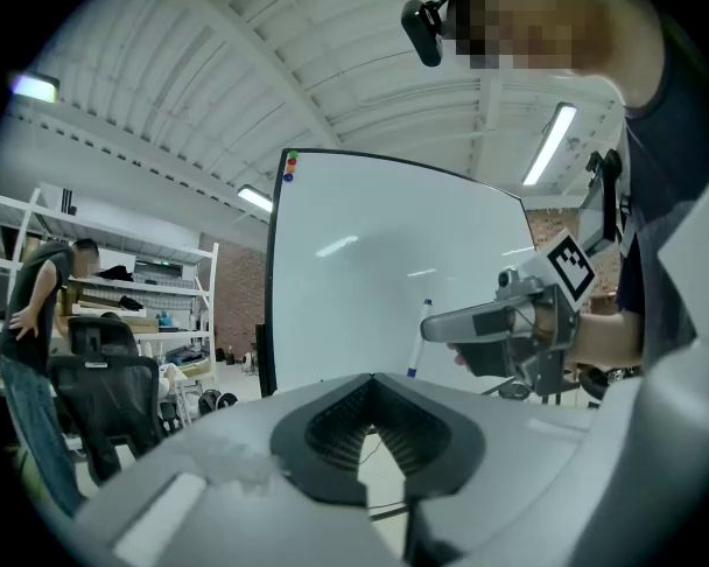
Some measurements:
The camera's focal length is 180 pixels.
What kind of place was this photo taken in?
An indoor workshop or lab
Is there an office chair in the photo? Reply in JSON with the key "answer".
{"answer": "yes"}
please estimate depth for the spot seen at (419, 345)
18.3 centimetres.
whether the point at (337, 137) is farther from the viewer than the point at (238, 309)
No.
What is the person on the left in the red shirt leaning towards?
The person on the left is wearing a dark shirt, not a red one, and is leaning towards the shelves.
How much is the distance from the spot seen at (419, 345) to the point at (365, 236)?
37.0 centimetres.
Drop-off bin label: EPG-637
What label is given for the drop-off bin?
The drop-off bin's label is EPG-637.
